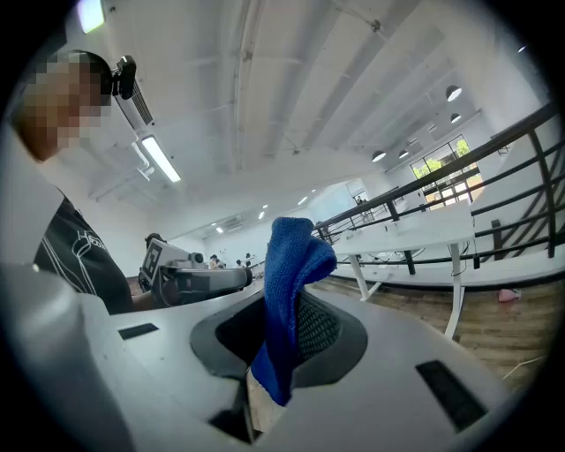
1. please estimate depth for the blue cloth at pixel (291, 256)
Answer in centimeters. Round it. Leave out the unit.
10
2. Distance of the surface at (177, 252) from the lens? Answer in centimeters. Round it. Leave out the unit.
19
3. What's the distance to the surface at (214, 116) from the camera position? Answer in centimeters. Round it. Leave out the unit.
203
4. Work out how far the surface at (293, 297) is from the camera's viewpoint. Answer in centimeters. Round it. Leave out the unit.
9
